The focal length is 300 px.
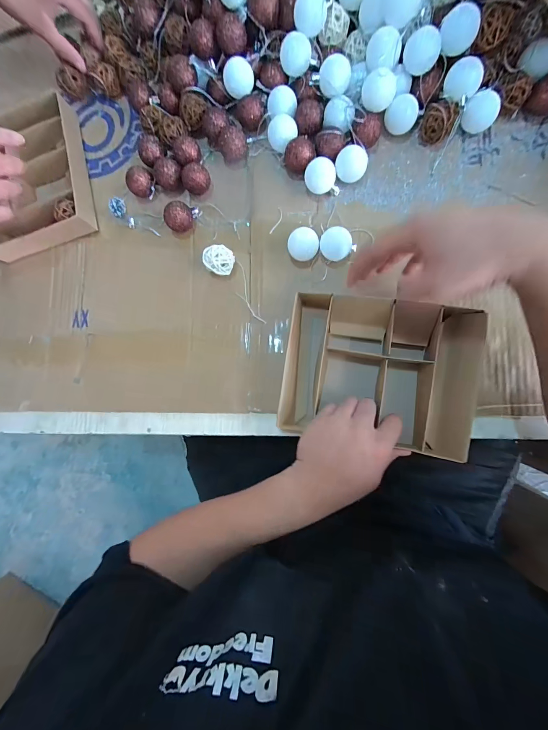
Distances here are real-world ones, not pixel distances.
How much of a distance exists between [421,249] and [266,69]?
1.154 feet

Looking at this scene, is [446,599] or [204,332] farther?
[204,332]

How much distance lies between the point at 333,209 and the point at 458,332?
220mm

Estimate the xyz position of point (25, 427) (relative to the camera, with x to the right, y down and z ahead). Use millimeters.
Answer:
(-375, 95, 459)

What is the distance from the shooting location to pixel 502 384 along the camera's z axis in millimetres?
352

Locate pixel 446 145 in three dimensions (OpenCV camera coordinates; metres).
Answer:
(0.217, -0.276, 0.382)

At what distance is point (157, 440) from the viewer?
3.886 ft

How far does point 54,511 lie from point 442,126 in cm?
165.4

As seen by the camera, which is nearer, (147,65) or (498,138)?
(498,138)

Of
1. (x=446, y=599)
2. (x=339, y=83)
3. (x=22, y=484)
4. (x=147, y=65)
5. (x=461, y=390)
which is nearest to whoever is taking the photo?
(x=446, y=599)

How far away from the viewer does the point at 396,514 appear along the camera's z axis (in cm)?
37.0

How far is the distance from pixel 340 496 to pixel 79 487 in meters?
1.336

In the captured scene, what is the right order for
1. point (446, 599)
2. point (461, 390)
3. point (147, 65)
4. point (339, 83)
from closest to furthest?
1. point (446, 599)
2. point (461, 390)
3. point (339, 83)
4. point (147, 65)

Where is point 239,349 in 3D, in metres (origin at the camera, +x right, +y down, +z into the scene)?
(-0.047, -0.021, 0.413)

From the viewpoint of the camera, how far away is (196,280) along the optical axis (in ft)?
1.410

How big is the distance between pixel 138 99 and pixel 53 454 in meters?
1.350

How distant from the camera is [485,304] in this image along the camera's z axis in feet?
1.189

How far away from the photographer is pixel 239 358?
0.412 meters

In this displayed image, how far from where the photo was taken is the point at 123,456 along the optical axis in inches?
47.48

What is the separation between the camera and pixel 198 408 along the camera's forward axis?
1.377 feet

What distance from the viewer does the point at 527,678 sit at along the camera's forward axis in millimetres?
175

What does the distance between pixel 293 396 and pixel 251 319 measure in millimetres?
118

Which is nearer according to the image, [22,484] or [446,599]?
[446,599]
